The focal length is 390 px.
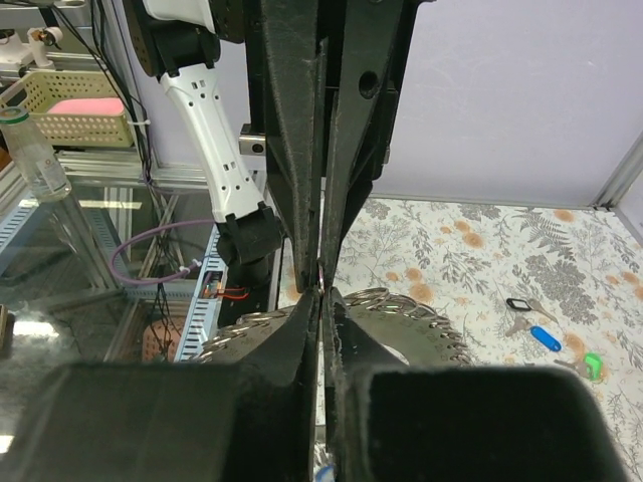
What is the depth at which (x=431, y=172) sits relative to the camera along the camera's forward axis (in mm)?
858

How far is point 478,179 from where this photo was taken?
87.1cm

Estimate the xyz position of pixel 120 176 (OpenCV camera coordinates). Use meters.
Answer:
(-0.428, -0.145, 0.816)

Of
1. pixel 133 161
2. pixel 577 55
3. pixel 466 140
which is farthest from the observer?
pixel 133 161

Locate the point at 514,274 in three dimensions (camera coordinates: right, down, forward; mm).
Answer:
(337, 52, 694)

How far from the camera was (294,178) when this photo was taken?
15.1cm

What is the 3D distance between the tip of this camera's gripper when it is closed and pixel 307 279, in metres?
0.009

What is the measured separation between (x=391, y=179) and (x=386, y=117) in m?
0.707

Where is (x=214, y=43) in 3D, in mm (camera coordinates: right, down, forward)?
(-135, -246, 475)

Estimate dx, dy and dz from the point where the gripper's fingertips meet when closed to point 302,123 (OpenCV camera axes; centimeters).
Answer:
(-0.8, -6.5, -0.1)

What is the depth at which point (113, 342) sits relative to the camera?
1.806 ft

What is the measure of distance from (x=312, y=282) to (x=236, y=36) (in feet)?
0.731

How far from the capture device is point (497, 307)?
63.8 centimetres

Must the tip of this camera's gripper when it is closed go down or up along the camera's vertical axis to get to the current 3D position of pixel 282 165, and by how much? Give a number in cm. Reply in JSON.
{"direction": "up", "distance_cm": 5.3}

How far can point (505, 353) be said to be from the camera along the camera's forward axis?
57.8 centimetres

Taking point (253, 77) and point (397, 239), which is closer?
point (253, 77)

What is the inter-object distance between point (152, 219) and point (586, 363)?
76.2 centimetres

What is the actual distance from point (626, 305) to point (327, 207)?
72.9cm

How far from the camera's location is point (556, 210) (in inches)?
32.80

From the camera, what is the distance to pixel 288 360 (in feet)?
0.261

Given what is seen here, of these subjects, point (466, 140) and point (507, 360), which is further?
point (466, 140)

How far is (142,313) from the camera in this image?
0.588 meters

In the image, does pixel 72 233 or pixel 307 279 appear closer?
pixel 307 279

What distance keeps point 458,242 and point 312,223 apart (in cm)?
64.4

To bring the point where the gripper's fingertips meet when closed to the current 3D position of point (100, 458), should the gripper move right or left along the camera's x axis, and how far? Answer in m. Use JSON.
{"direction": "left", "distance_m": 0.016}

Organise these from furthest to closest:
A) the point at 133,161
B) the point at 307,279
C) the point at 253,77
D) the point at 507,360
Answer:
1. the point at 133,161
2. the point at 507,360
3. the point at 253,77
4. the point at 307,279

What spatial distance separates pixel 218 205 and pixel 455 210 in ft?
1.654
